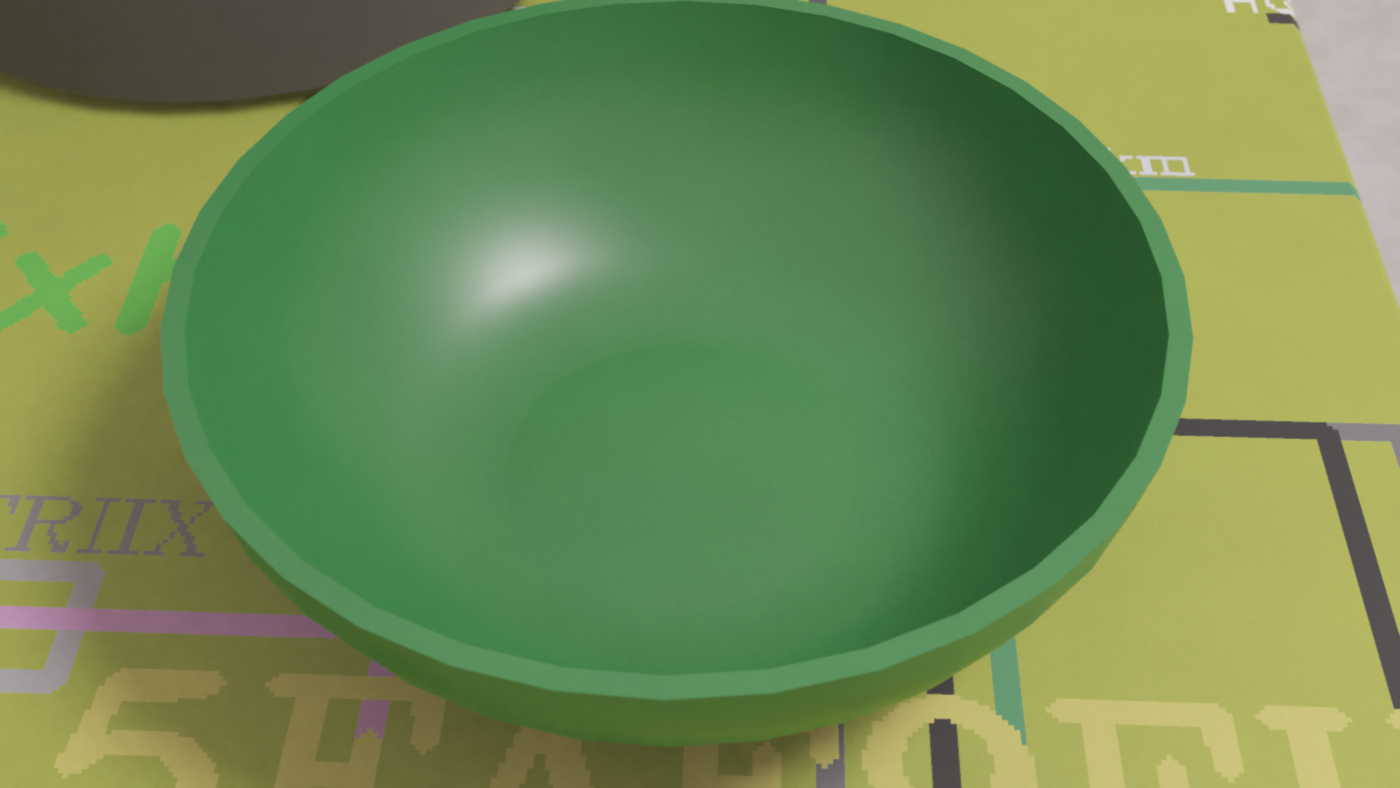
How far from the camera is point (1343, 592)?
0.785 feet

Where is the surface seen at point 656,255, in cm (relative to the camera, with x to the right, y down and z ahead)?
(-0.7, -2.2, 27.5)

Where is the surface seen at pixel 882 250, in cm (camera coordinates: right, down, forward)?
(2.9, -2.3, 26.8)

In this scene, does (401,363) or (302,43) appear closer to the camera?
(401,363)

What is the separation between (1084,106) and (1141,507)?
0.320 ft

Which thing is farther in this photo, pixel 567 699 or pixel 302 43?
pixel 302 43

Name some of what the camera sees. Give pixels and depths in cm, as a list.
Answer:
- bowl [676,363]: 26.5 cm

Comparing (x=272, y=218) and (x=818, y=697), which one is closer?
(x=818, y=697)

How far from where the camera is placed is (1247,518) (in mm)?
248

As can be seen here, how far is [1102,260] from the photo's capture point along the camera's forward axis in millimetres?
238

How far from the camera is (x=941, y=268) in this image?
0.262 metres

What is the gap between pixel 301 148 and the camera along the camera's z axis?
245mm

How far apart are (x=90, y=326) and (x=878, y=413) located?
12.8 centimetres

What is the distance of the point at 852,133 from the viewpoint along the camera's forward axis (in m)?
0.269

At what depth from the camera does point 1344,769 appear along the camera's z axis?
21.9cm

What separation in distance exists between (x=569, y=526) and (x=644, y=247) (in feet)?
0.180

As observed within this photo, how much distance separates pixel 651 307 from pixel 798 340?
0.024 m

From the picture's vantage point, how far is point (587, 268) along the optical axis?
273 millimetres
